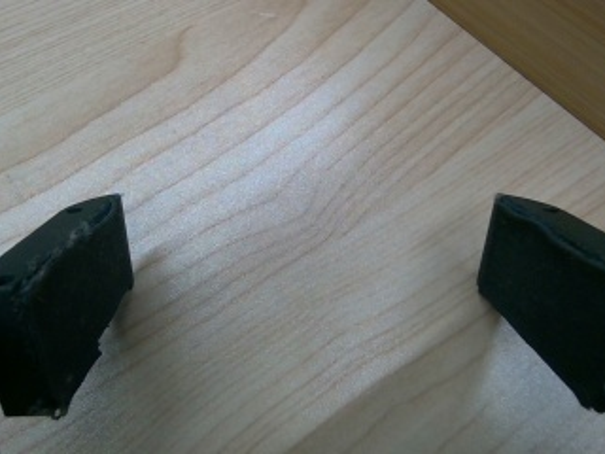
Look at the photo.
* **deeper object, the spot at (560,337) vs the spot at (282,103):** spot at (282,103)
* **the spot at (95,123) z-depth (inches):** 4.3
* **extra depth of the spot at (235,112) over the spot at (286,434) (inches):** 1.3
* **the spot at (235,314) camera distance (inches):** 3.6
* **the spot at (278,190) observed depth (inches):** 4.1
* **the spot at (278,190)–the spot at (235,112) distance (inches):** 1.1
